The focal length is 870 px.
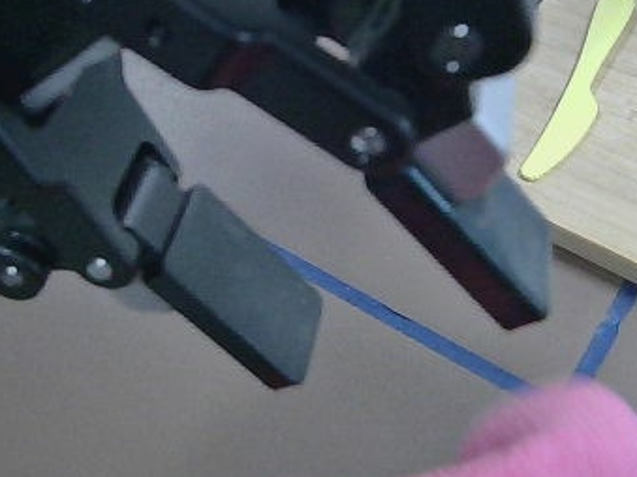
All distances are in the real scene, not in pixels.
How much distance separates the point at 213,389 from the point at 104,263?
0.307m

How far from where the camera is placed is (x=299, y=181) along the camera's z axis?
1.766ft

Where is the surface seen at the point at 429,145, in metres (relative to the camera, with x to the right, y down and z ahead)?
(0.018, -0.015, 0.142)

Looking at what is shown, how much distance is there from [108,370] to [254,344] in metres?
0.312

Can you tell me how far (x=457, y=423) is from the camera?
43.5 centimetres

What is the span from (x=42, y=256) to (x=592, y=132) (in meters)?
0.418

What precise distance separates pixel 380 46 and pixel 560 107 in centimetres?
42.7

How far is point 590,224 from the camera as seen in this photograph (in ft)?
1.572

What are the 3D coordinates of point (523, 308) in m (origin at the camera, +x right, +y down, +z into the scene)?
(0.039, 0.013, 0.170)

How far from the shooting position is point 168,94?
1.972ft

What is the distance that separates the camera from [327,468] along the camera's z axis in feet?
1.401

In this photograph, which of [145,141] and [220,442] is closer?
[145,141]

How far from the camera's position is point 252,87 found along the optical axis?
131 millimetres

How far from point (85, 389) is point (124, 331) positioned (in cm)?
3.9

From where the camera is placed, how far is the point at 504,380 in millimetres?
447

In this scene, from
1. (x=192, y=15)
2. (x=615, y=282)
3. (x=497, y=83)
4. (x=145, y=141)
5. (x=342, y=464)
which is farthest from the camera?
(x=615, y=282)

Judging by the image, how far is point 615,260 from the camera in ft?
1.541

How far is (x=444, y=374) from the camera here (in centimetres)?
45.1

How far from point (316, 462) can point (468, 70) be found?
1.085 ft

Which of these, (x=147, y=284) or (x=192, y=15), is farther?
(x=147, y=284)

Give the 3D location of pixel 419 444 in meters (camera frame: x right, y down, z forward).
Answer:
(0.048, 0.098, 0.431)

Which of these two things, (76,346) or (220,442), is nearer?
(220,442)

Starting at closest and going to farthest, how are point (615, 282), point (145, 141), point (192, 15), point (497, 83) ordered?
point (192, 15) < point (497, 83) < point (145, 141) < point (615, 282)
